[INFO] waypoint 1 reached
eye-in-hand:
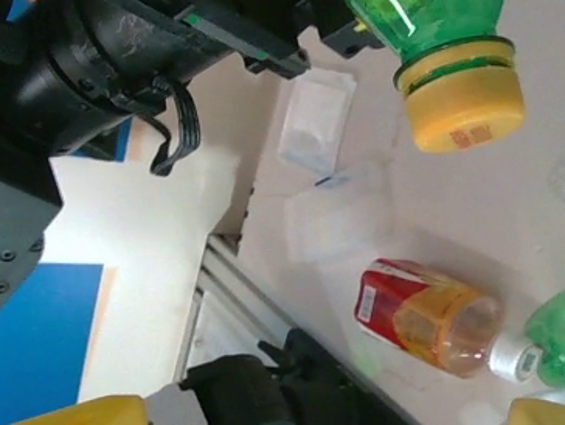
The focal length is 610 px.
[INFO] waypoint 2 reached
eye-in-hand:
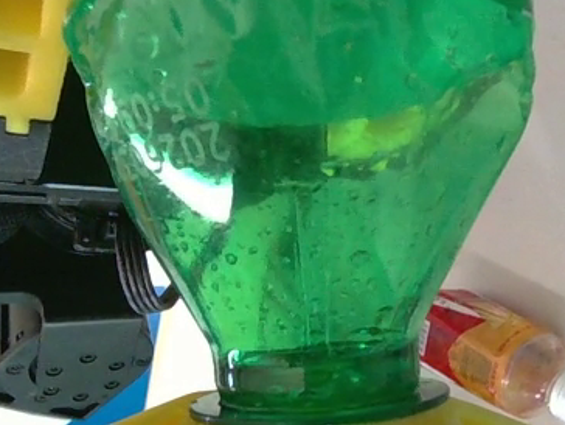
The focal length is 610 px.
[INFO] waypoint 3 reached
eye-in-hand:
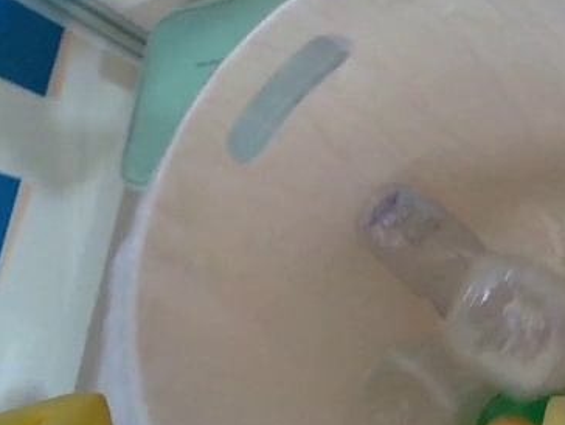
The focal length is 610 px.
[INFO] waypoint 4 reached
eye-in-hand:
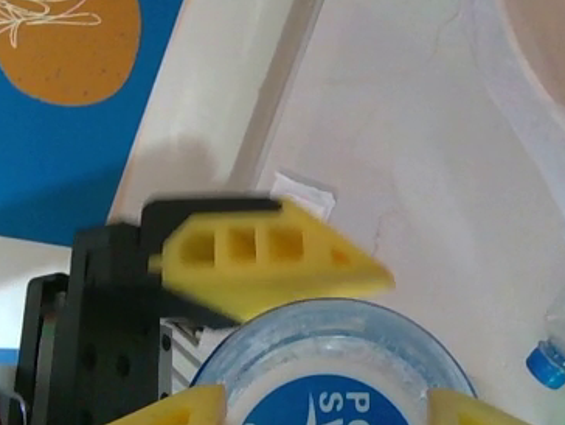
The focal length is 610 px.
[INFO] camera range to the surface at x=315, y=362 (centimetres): 7.4
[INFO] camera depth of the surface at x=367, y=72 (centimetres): 63.5
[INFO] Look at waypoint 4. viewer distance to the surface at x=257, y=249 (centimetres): 17.3
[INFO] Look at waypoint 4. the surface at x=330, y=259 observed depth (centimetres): 16.8
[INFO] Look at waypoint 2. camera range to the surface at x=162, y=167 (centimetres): 7.1
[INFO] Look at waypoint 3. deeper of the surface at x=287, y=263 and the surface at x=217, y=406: surface at x=287, y=263
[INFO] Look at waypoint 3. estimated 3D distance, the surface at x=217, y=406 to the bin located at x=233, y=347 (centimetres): 3.6
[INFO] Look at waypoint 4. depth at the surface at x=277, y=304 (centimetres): 17.5
